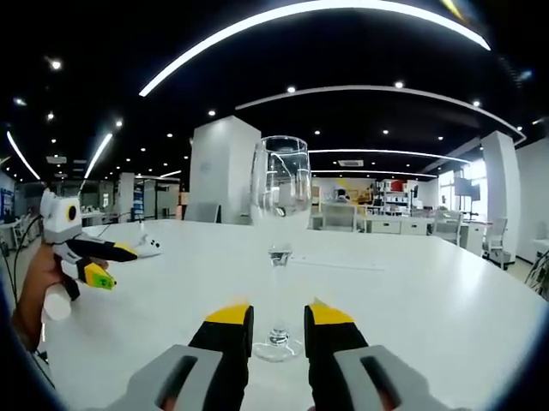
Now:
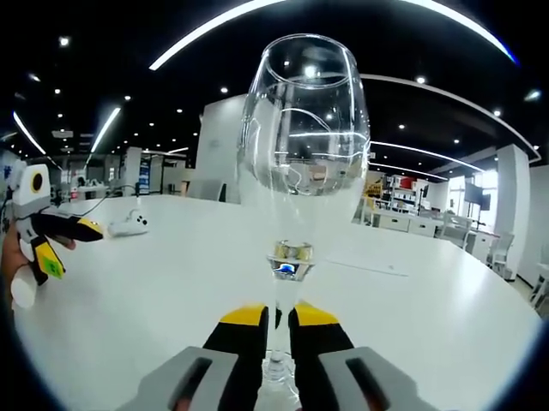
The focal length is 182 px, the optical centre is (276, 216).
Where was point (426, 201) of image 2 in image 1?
[418, 201]
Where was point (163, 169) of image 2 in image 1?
[156, 193]
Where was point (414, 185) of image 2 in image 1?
[405, 186]
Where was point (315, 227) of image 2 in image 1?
[287, 234]
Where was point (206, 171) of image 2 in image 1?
[200, 194]
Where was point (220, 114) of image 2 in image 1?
[210, 136]
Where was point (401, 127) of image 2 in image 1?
[385, 132]
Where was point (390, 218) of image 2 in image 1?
[382, 223]
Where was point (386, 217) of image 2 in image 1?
[377, 222]
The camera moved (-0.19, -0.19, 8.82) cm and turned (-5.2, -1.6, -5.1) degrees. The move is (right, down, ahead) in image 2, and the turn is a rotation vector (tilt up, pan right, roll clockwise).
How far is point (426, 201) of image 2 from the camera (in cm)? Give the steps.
Match in image 1: (418, 201)
Lens distortion: too large to triangulate
Depth by eye ≈ 453.5 cm
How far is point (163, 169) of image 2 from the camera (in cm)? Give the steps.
Match in image 1: (156, 193)
Lens distortion: too large to triangulate
Depth by eye ≈ 601.4 cm
